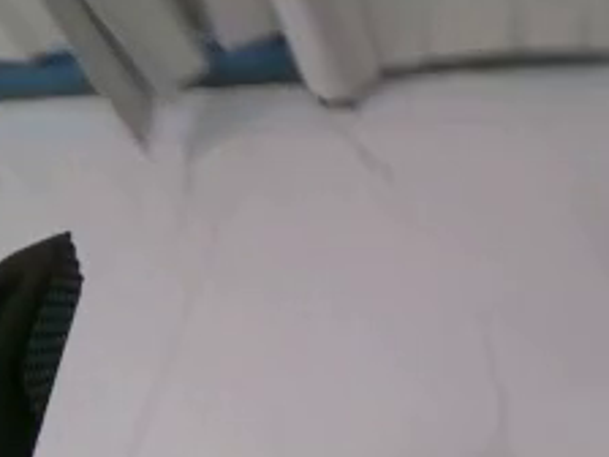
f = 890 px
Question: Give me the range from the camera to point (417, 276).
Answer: 136.4 cm.

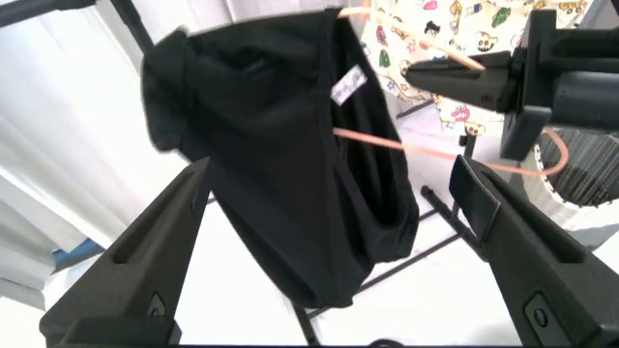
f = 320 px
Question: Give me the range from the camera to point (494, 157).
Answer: 146.0 cm.

